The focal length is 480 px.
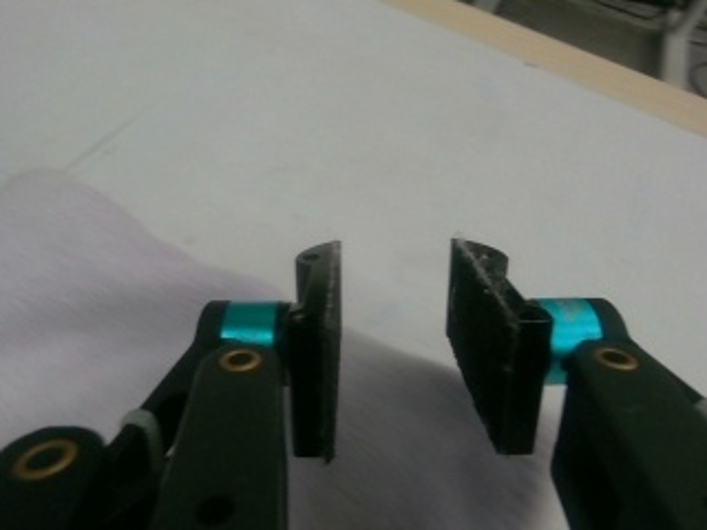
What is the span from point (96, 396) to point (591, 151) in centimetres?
22.4

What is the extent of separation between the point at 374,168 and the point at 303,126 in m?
0.037

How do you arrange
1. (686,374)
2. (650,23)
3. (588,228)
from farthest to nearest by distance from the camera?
(650,23)
(588,228)
(686,374)

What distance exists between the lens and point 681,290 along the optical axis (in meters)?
0.187

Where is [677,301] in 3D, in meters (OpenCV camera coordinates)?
(0.123, 0.014, 0.183)

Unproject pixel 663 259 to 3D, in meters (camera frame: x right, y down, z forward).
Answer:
(0.125, -0.002, 0.194)

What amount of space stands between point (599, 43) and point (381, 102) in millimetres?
1636

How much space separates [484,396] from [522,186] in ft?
0.462

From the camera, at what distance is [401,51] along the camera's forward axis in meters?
0.250

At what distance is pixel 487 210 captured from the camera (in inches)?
7.70

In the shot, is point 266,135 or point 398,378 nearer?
point 398,378

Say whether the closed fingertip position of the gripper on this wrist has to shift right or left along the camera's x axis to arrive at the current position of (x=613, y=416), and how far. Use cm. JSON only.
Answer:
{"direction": "right", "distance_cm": 2.4}

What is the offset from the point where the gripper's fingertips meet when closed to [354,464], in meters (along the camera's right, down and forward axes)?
(-0.007, 0.050, 0.023)

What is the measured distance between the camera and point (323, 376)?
78 millimetres

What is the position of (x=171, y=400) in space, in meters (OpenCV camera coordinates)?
(-0.027, 0.020, 0.070)

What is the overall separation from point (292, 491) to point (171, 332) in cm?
6.1

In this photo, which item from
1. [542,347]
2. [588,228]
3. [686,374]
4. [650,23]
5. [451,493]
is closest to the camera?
[542,347]

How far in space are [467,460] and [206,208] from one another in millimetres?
124

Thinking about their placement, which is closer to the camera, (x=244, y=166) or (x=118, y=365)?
(x=118, y=365)

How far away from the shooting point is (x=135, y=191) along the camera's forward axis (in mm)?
178

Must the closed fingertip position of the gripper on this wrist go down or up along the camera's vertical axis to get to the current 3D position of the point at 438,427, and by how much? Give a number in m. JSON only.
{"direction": "down", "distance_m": 0.042}

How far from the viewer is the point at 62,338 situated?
0.473 ft

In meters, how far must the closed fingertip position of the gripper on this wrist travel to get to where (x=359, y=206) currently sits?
0.081

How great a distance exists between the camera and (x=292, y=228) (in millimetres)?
178

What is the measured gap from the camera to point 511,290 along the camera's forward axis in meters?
0.083

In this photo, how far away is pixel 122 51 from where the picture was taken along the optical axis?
0.222m
